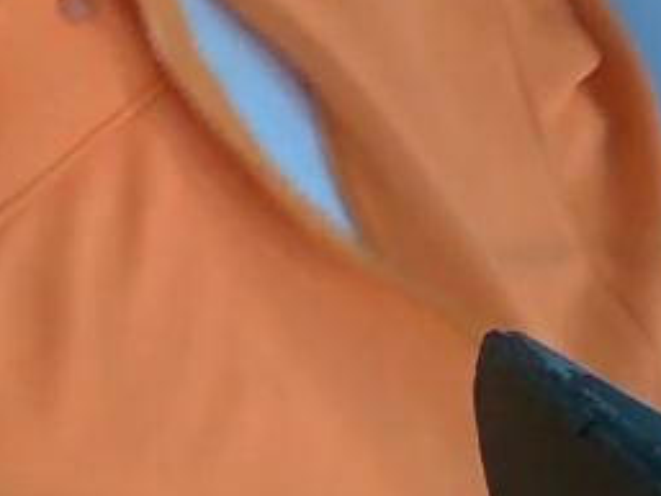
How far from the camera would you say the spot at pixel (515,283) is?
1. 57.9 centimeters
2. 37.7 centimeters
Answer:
1. 57.9 centimeters
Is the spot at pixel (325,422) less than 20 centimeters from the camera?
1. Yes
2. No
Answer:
2. No
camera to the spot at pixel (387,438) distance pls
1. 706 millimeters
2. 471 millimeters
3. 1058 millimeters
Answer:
2. 471 millimeters
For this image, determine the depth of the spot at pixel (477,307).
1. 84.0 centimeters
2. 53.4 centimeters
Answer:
2. 53.4 centimeters
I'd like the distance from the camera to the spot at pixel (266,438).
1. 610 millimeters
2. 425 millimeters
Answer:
2. 425 millimeters
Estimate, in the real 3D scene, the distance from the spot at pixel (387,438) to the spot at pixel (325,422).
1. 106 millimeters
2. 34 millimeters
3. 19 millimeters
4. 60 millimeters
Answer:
2. 34 millimeters
